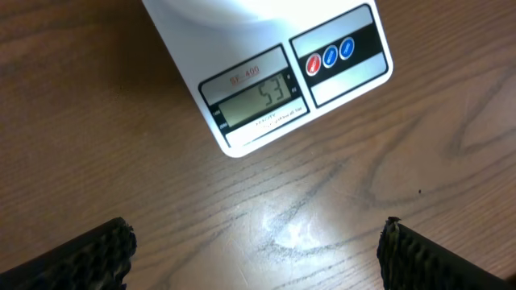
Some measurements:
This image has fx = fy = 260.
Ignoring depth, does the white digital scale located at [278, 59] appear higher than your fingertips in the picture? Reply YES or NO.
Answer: YES
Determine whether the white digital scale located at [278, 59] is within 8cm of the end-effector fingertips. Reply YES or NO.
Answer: NO
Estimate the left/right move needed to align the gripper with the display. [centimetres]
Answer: 0.6 to the right
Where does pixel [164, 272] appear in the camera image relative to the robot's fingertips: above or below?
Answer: below
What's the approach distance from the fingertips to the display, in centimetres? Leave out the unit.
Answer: 11.8
